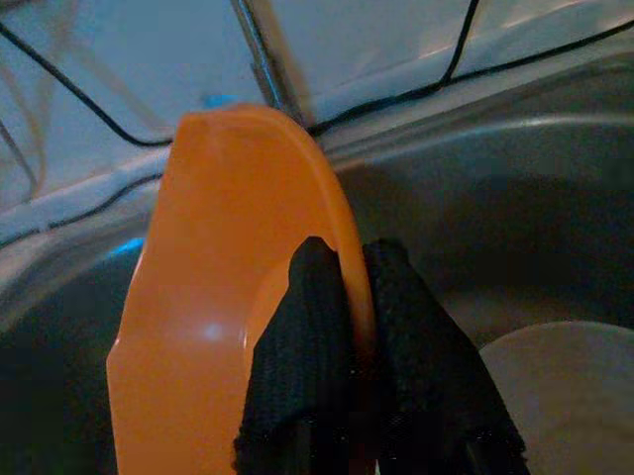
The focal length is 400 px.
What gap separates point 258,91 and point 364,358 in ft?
1.110

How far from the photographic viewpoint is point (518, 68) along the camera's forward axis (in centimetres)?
33.9

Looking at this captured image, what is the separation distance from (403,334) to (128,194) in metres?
0.417

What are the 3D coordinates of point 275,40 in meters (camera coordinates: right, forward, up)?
(-0.037, 0.350, 0.172)

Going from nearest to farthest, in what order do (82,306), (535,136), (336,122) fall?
(535,136), (82,306), (336,122)

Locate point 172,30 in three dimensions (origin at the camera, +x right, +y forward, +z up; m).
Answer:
(-0.126, 0.340, 0.177)

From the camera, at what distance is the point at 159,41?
1.133ft

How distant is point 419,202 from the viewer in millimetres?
315

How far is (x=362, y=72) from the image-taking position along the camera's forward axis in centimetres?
36.7

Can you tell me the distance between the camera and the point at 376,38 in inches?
13.81

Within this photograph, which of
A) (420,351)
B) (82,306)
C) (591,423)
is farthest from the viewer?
(82,306)

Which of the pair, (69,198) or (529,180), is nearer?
(529,180)

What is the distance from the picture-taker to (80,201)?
42.5cm

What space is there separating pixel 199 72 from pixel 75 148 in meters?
0.162

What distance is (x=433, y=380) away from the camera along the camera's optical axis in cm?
5.8

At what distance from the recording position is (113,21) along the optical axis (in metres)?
0.341

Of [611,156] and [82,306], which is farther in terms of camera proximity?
[82,306]

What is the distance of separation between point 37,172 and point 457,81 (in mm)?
439

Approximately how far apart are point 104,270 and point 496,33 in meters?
0.398

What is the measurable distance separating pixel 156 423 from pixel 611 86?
1.151ft

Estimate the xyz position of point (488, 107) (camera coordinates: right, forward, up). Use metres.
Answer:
(0.131, 0.301, 0.096)

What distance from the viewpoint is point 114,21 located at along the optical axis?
341 mm

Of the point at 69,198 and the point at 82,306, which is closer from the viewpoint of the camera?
the point at 82,306
